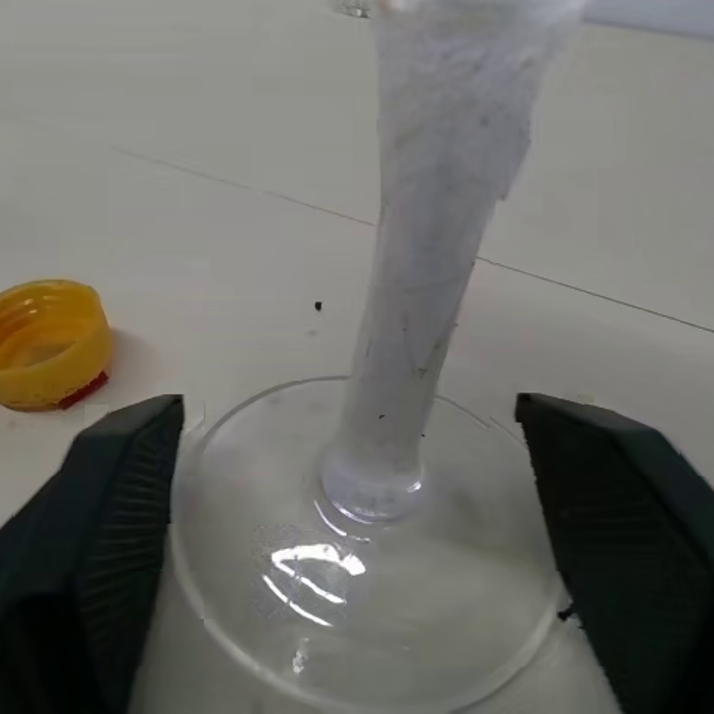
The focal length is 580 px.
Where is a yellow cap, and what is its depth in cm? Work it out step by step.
Pixel: (36, 342)
Opposite edges: (15, 288), (55, 408)
Size in pixels = √((55 − 15)² + (408 − 288)²) = 126 px
Real size ≈ 2.8 cm
Distance from the camera = focal length × real size ÷ size in pixels = 580 × 2.8 ÷ 126 = 12.9 cm
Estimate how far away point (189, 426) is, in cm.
11.8
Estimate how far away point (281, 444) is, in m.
0.112
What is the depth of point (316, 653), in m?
0.084
